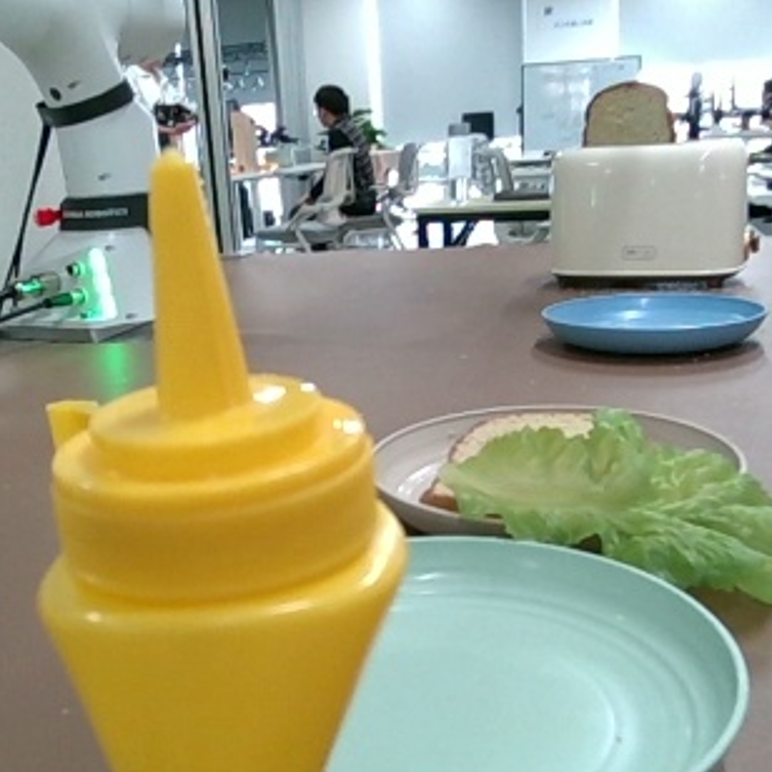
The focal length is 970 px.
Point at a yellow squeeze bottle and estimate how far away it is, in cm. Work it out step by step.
Location: (219, 587)
Endpoints: (69, 664), (403, 549)
Apparent size = sqrt((403 - 69)^2 + (664 - 549)^2) = 353 px
Real size: about 4.3 cm
Distance from the camera = focal length * real size / apparent size = 970 * 4.3 / 353 = 11.8 cm
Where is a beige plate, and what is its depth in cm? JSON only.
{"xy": [409, 459], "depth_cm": 56.5}
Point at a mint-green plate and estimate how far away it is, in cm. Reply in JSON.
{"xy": [552, 698], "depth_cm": 34.3}
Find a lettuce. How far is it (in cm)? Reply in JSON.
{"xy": [675, 512], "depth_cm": 43.5}
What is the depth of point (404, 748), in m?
0.321
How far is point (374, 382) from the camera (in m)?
0.805
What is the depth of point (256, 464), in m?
0.112
